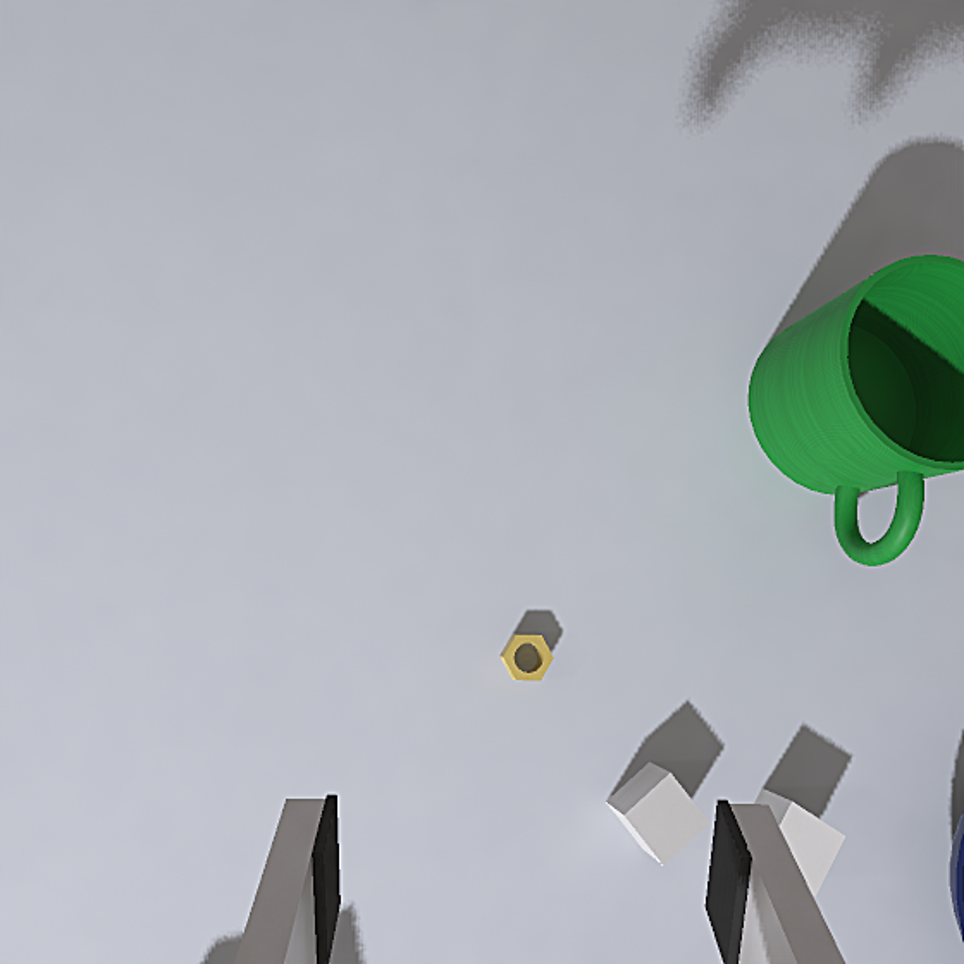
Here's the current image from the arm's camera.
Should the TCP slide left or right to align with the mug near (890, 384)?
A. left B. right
B.
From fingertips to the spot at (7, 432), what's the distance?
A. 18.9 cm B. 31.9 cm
B.
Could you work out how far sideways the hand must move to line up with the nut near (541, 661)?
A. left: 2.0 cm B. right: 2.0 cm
B.
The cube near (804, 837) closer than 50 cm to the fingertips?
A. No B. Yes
B.
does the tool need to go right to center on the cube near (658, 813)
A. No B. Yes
B.
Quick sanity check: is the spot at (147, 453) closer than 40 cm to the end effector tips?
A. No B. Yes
B.
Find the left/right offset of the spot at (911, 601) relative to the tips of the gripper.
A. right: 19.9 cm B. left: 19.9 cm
A.
